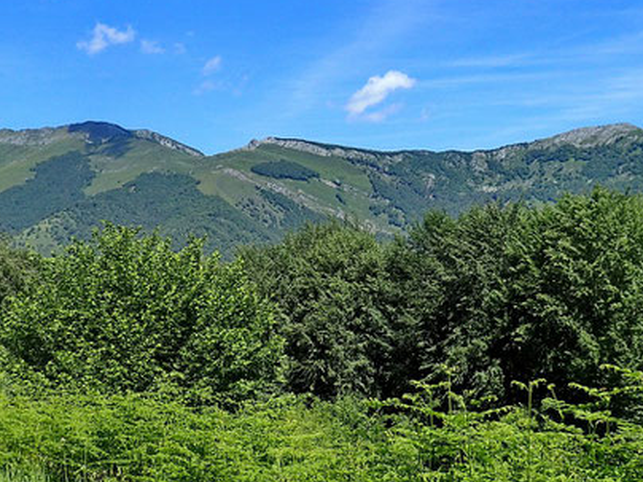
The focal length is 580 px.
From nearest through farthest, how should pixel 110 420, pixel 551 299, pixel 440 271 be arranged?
pixel 110 420 < pixel 551 299 < pixel 440 271

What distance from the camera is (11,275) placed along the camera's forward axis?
4385 centimetres

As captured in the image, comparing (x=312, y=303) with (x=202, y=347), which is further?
(x=312, y=303)

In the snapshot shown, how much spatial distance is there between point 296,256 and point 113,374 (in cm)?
2917

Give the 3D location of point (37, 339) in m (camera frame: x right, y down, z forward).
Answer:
(-10.86, 3.74, 22.32)

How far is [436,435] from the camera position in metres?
5.05

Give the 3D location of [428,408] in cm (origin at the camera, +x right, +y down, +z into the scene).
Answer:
(94, 145, 518)

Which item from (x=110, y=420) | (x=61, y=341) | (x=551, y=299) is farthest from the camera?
(x=551, y=299)

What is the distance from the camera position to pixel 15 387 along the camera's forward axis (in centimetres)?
1656

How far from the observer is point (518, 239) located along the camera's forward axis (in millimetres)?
30165

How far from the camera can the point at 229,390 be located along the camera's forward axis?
2164cm

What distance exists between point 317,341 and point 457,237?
12.6 meters

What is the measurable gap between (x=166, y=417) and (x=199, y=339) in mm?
12524

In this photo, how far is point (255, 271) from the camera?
49.6m

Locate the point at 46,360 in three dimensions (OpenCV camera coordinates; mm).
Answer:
(-10213, 4404, 21777)

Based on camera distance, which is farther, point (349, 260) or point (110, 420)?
point (349, 260)

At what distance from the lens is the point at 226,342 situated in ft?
70.9

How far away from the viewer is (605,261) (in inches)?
994

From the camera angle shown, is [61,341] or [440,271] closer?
[61,341]

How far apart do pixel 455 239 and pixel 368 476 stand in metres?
30.8

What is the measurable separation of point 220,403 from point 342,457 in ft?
50.4

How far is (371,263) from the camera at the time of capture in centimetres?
4198

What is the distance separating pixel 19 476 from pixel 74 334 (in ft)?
37.9
